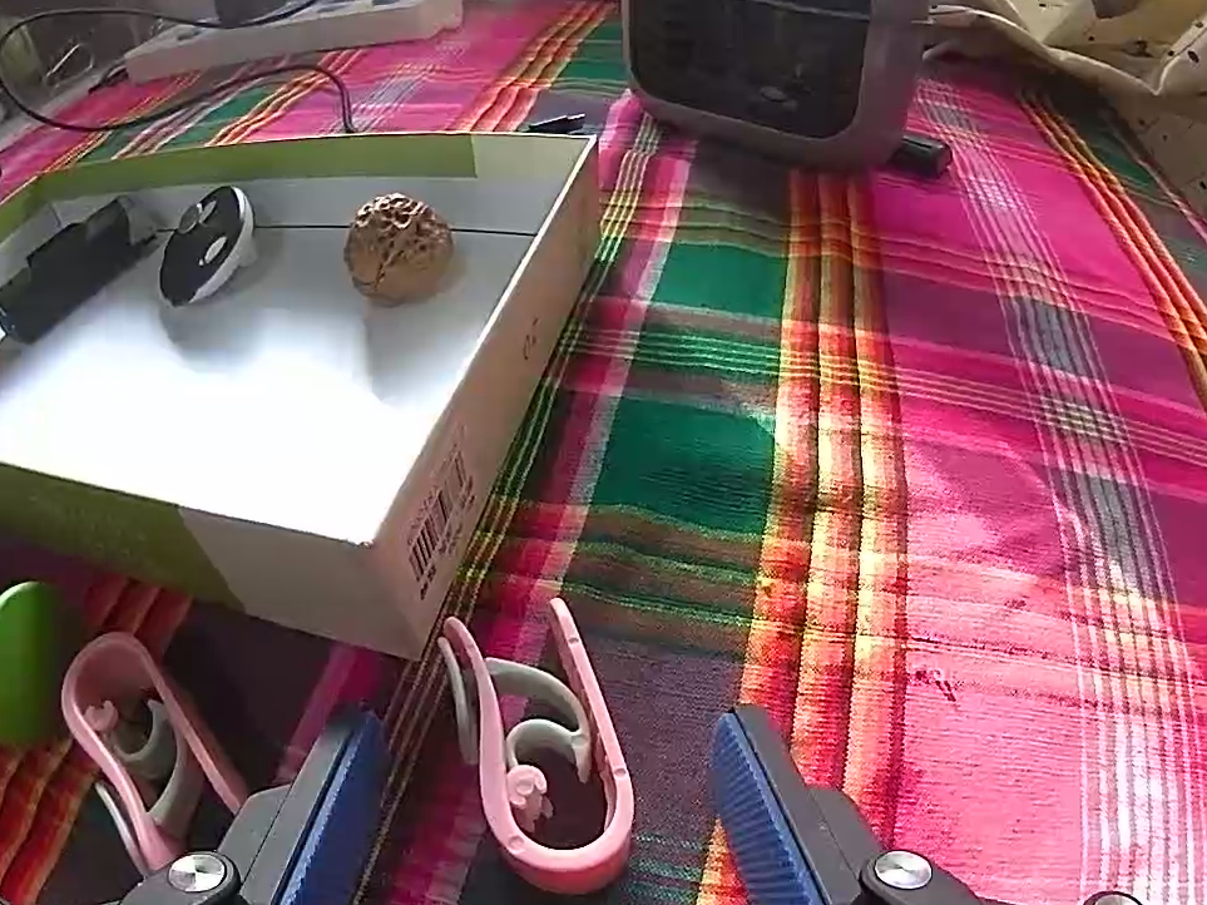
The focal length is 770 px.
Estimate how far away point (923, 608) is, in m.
0.14
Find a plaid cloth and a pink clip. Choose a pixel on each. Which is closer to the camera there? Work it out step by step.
Plaid cloth: at (968, 475), depth ≈ 15.7 cm
Pink clip: at (508, 781), depth ≈ 11.4 cm
Depths: 11.4 < 15.7
Answer: pink clip
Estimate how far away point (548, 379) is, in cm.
18.6
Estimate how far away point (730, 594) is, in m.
0.14
